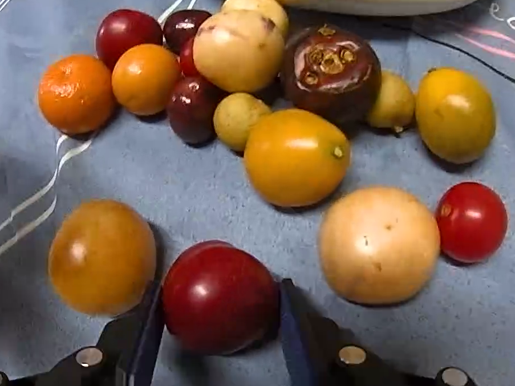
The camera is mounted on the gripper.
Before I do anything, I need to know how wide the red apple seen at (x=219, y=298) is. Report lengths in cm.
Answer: 3.8 centimetres
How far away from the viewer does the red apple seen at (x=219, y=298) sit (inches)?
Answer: 4.0 inches
